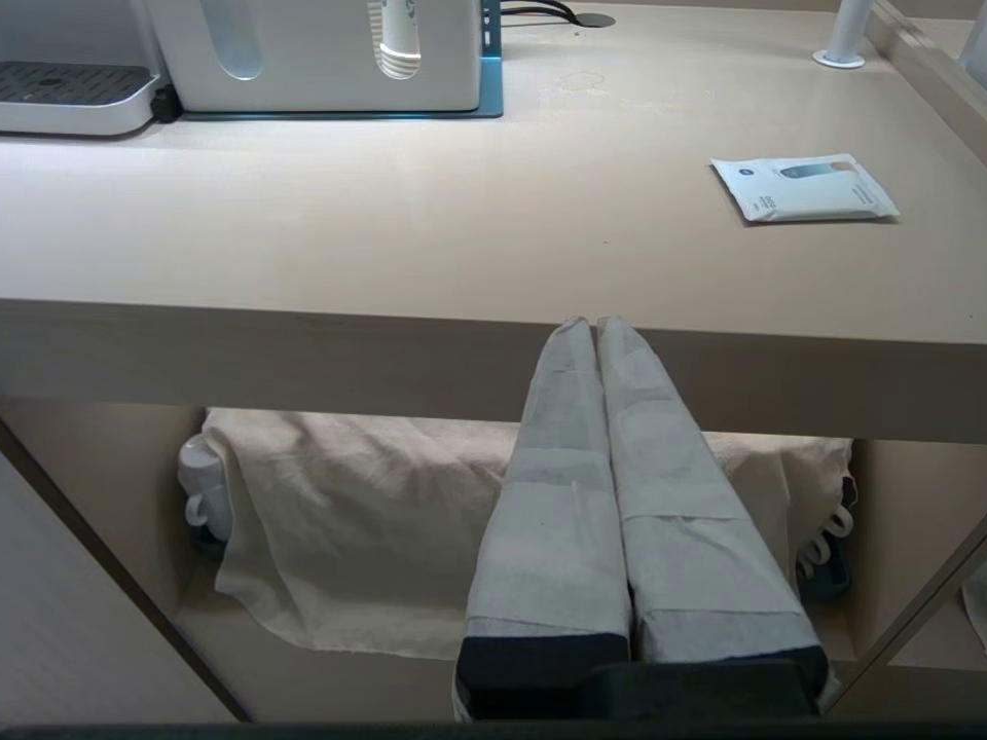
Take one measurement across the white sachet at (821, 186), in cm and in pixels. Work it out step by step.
Actual size: about 12.1 cm
Edge pixels: (729, 189), (879, 185)
Apparent size = sqrt((879 - 729)^2 + (189 - 185)^2) = 150 px
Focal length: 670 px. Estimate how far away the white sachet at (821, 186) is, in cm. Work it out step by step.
Depth = focal length * actual size / apparent size = 670 * 12.1 / 150 = 54.0 cm
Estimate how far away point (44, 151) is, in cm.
57.2
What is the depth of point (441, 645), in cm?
78.0
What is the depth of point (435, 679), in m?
0.835
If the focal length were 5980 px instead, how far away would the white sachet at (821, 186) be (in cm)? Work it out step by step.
Depth = focal length * actual size / apparent size = 5980 * 12.1 / 150 = 482.4 cm
